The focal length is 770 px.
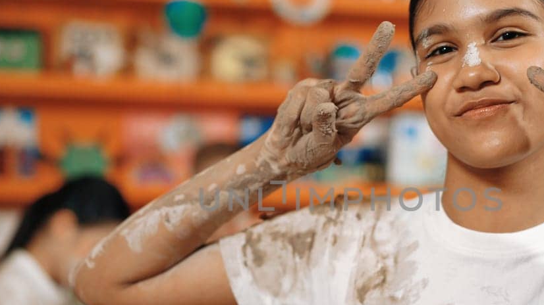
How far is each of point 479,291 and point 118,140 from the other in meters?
2.66

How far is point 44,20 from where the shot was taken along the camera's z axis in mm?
3323

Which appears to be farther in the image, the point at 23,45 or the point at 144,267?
the point at 23,45

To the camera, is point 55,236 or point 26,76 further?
point 26,76

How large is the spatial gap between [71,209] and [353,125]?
156cm

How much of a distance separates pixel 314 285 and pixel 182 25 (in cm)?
232

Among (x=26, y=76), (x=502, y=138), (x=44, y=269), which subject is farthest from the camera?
(x=26, y=76)

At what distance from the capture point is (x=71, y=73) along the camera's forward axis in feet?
10.5

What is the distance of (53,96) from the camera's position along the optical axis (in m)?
3.28

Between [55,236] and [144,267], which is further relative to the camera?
[55,236]

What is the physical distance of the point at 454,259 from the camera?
88cm

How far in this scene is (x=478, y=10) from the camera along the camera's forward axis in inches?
33.7

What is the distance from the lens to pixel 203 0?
3.18 meters

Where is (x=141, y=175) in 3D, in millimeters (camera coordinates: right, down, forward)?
(-529, 95, 3217)

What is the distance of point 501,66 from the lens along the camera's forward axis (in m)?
0.84

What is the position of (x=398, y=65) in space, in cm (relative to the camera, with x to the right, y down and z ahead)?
(55, -38, 331)

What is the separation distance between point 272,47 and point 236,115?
0.34 m

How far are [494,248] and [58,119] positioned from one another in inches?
108

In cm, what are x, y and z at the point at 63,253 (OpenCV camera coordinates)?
(-59, 29, 223)

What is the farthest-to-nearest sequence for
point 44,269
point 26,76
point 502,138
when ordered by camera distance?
point 26,76 > point 44,269 > point 502,138

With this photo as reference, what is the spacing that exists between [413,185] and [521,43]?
7.73 feet

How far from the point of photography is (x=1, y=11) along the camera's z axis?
3.30m

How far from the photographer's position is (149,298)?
0.96 meters
